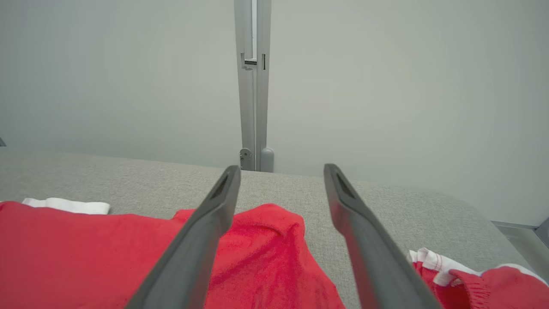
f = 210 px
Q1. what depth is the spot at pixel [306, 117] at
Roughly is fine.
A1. Around 57cm.

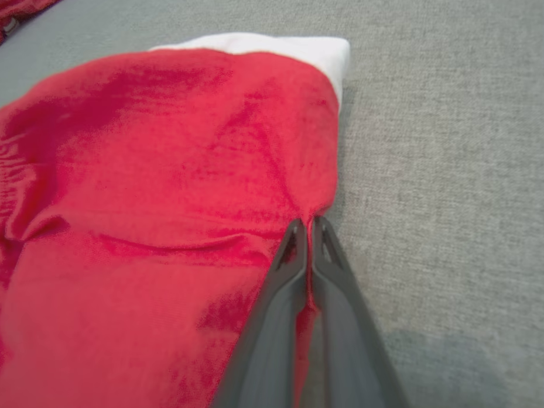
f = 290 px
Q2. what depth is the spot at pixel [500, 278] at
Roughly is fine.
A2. Around 9cm.

